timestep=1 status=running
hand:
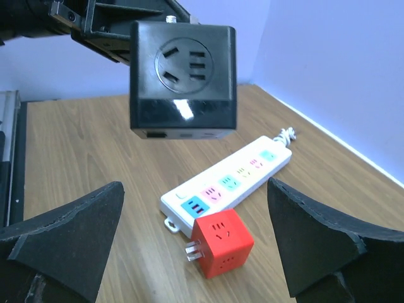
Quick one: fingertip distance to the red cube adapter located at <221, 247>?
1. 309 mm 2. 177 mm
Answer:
2.
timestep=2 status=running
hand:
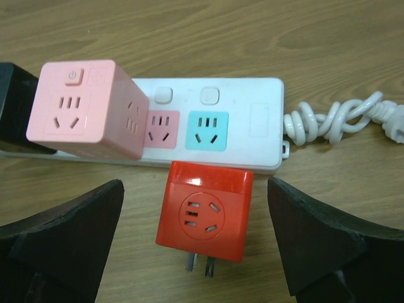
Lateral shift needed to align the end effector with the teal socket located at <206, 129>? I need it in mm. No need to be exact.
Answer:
8 mm right
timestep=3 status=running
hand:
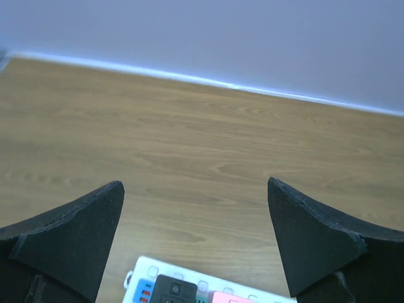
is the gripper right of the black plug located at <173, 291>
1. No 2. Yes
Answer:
2.
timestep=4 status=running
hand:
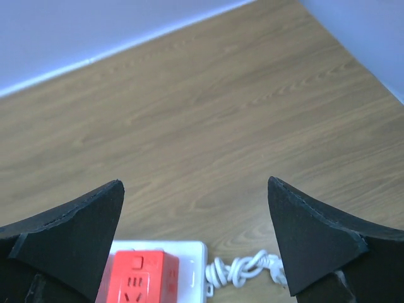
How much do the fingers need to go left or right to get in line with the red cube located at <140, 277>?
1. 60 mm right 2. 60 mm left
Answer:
2.
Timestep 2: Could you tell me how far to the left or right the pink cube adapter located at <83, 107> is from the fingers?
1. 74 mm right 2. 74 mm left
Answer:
2.
